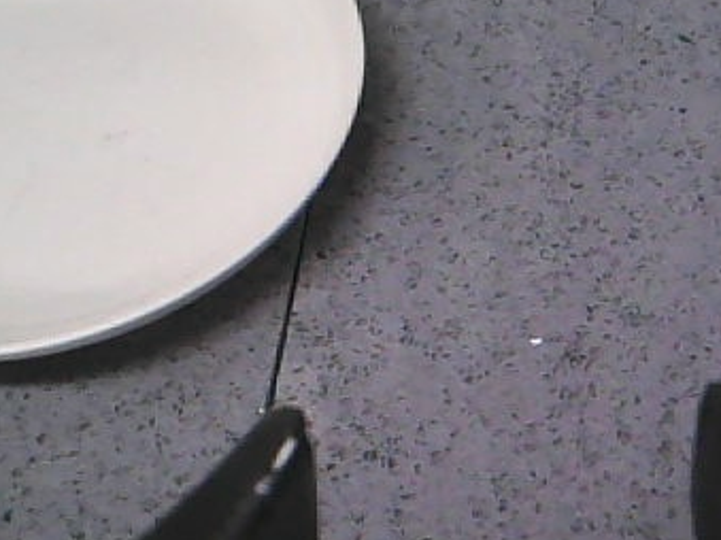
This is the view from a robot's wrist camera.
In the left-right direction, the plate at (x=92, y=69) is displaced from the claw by 0.14 m left.
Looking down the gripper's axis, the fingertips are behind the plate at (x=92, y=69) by 0.25 m.
